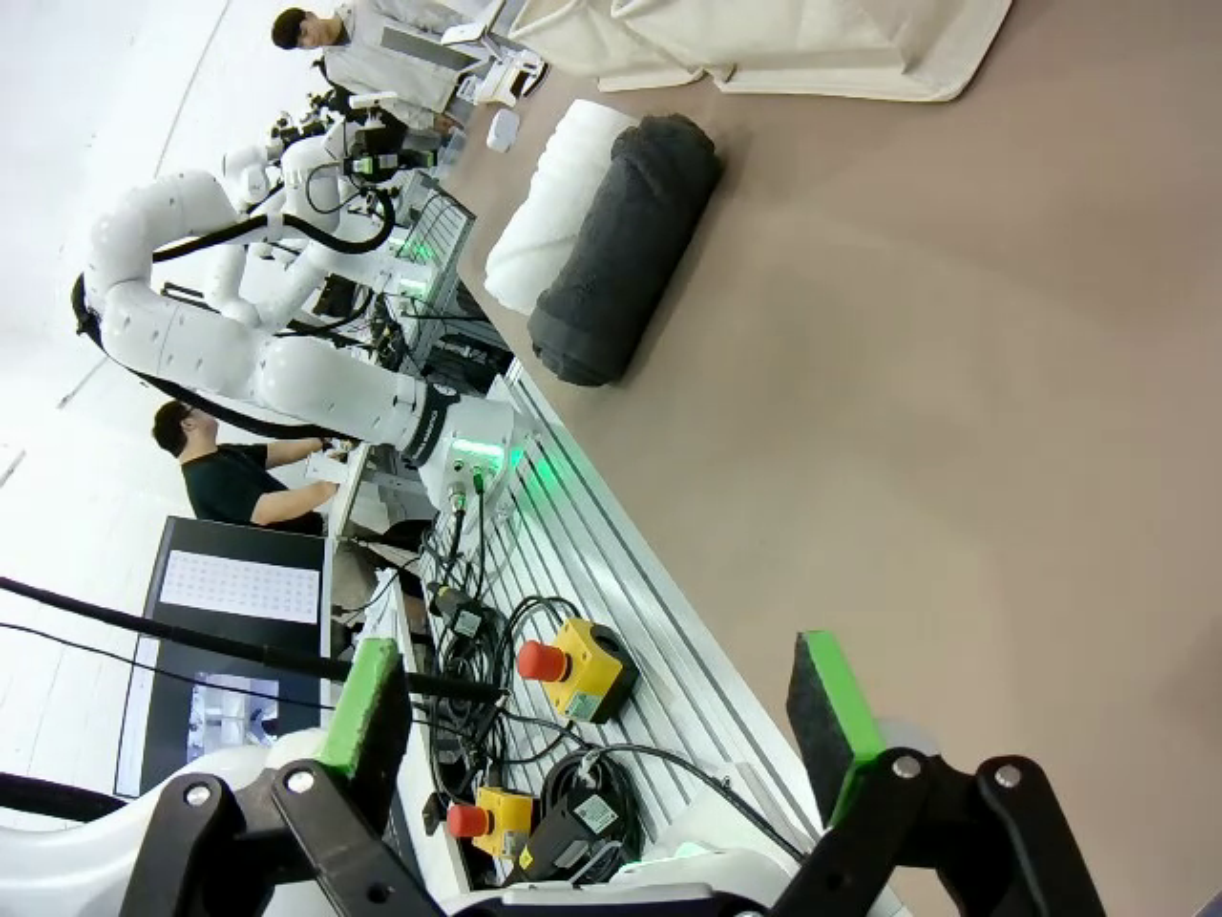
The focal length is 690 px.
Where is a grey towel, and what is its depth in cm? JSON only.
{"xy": [621, 251], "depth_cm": 46.9}
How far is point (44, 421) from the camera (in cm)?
338.1
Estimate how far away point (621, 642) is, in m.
0.68
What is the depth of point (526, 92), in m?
1.93
